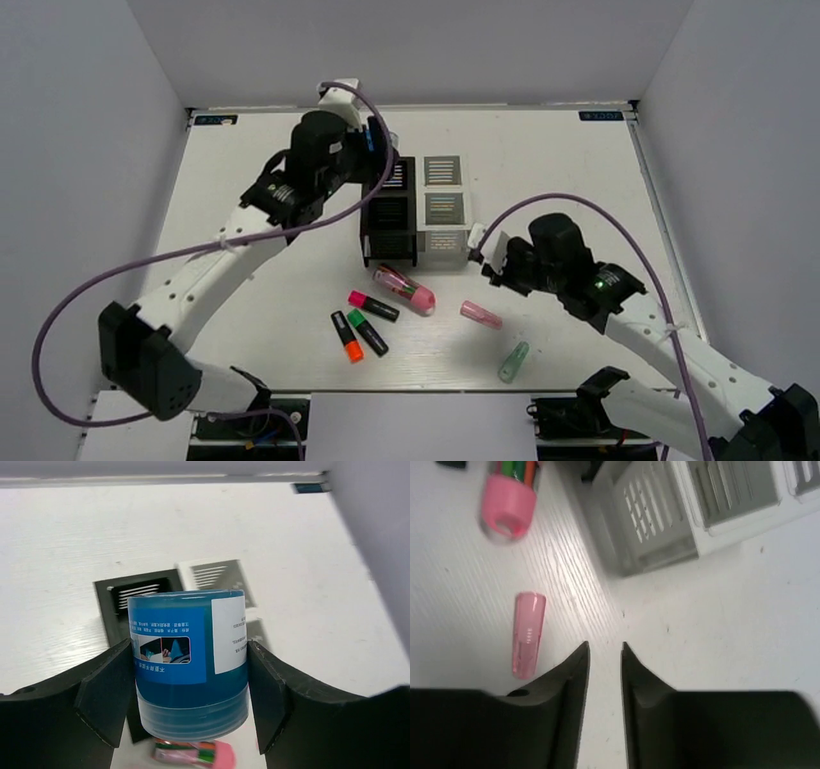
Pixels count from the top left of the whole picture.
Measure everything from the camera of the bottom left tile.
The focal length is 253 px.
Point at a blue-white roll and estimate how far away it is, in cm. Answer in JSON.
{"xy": [186, 634], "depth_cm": 11.3}
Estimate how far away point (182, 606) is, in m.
0.112
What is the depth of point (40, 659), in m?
0.370
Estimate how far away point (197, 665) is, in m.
0.115
